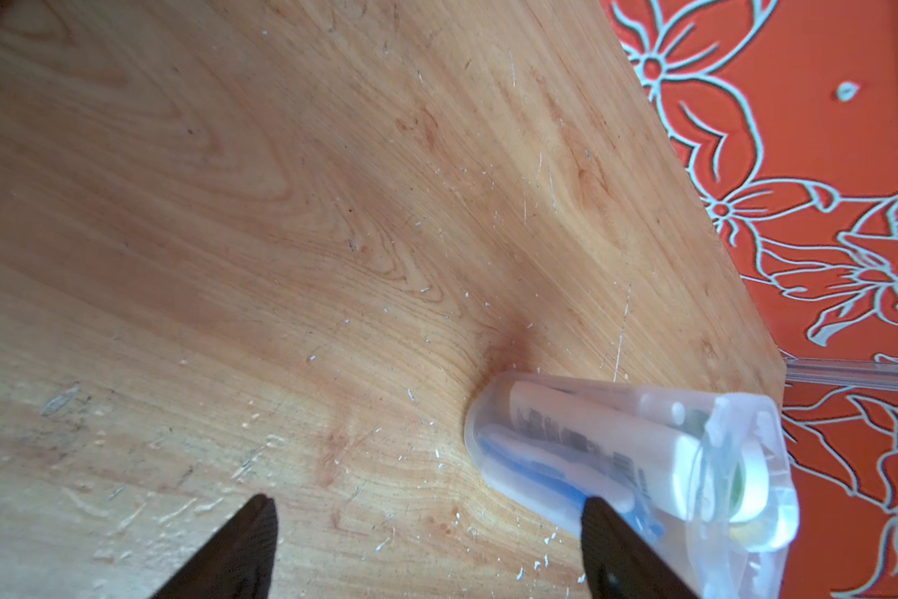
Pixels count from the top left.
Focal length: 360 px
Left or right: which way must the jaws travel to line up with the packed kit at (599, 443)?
Right.
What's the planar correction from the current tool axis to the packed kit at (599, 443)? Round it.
8 centimetres right, 4 centimetres down.
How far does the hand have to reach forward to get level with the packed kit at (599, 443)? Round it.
6 centimetres.
